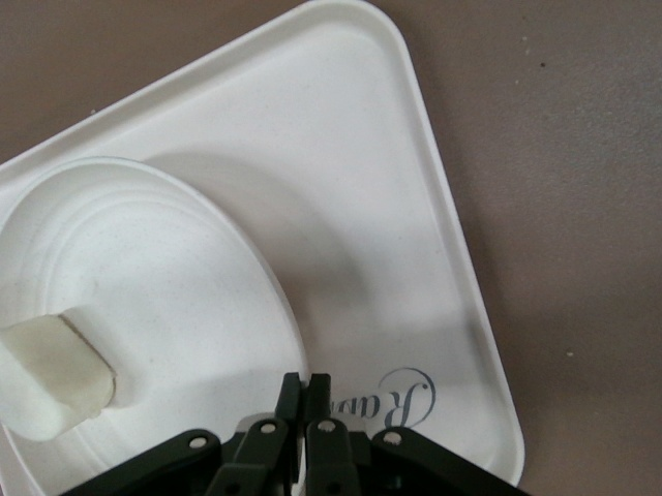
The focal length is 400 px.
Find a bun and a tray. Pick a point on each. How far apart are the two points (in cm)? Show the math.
Bun: at (51, 377), depth: about 19.6 cm
Tray: at (393, 207), depth: about 17.0 cm
Offset in the image plane: about 18.4 cm
Depth offset = 19.6 - 17.0 = 2.6 cm
Straight-line distance = sqrt(offset in the image plane^2 + depth offset^2) = sqrt(18.4^2 + 2.6^2) = 18.6 cm
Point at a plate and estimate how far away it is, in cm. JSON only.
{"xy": [185, 278], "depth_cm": 18.0}
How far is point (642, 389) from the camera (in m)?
0.15
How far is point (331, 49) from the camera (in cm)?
17.1
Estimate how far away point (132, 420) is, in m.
0.21
